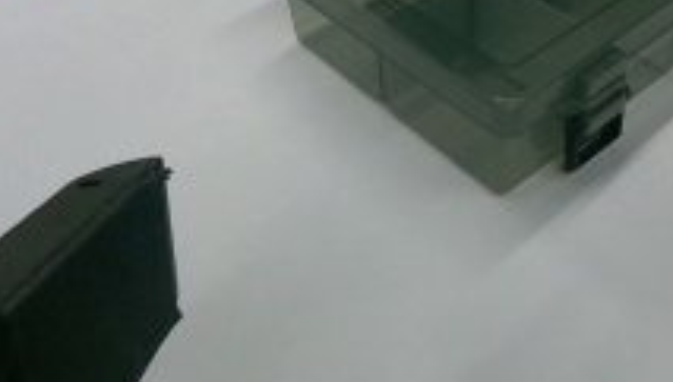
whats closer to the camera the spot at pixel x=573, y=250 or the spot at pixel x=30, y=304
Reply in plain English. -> Between the spot at pixel x=573, y=250 and the spot at pixel x=30, y=304, the lens is nearest to the spot at pixel x=30, y=304.
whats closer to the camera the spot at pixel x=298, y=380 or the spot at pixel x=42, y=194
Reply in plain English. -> Between the spot at pixel x=298, y=380 and the spot at pixel x=42, y=194, the lens is nearest to the spot at pixel x=298, y=380.
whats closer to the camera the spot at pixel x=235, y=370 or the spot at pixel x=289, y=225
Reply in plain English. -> Between the spot at pixel x=235, y=370 and the spot at pixel x=289, y=225, the lens is nearest to the spot at pixel x=235, y=370.
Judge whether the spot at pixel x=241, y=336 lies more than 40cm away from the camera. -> no
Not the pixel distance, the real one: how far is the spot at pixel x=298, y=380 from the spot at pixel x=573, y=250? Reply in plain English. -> The Euclidean distance from the spot at pixel x=298, y=380 to the spot at pixel x=573, y=250 measures 9.5cm.
